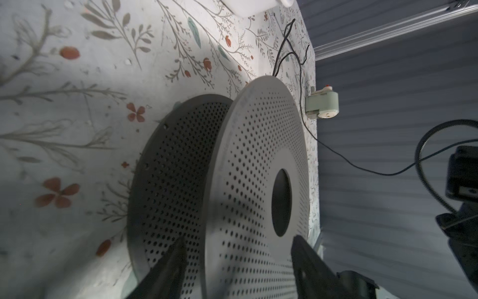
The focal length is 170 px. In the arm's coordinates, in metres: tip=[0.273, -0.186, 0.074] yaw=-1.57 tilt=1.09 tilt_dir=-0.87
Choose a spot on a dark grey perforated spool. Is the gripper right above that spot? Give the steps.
Dark grey perforated spool: at (173, 165)
Spot straight below the gripper: (237, 246)
Offset right in the image ≈ -0.005 m
Offset up in the image ≈ 0.044 m
Image right, in the arm's axes = (cos(yaw), sin(yaw)) = (cos(-1.57), sin(-1.57)) = (0.001, -1.000)
Image up, in the arm's axes = (-sin(yaw), cos(yaw)) = (1.000, 0.001)
Move = offset right × image right + offset up × image up = -0.005 × (0.001, -1.000) + 0.044 × (1.000, 0.001) = (0.044, 0.005) m
New position = tip + move = (0.273, -0.186) + (0.044, 0.005) = (0.317, -0.181) m
Length of the move = √(0.044² + 0.005²) = 0.044 m
Lined up (within 0.02 m)? 0.044 ≥ 0.02, so no
